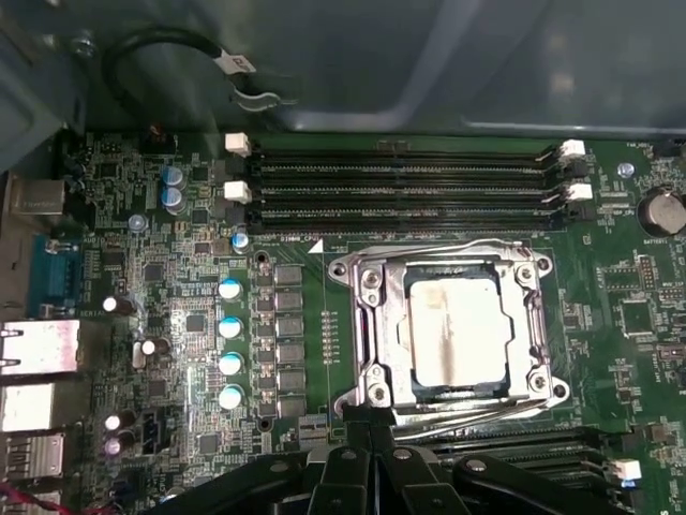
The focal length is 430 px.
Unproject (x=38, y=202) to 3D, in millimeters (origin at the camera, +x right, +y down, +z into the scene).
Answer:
(-107, -21, 147)

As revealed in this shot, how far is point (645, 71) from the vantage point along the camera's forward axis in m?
0.16

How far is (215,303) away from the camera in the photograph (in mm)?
174

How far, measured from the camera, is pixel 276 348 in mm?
173

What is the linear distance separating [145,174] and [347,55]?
0.322ft

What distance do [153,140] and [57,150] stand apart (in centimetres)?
4.1

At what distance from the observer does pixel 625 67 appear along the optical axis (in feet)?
0.52

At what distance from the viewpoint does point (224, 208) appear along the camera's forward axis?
18.0cm

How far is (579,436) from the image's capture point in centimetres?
18.0

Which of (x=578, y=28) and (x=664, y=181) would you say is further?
(x=664, y=181)

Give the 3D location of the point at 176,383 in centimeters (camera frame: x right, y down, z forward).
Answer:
(-6.6, 4.8, 16.6)

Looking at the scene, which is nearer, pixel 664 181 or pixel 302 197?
pixel 302 197

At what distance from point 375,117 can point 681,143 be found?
0.16 meters

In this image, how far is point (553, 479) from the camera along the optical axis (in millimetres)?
174

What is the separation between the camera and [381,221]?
0.612 ft

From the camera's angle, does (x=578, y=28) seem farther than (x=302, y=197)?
No

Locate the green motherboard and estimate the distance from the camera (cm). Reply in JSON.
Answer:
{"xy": [193, 323], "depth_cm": 17.1}

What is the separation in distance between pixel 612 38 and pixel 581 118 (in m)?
0.06
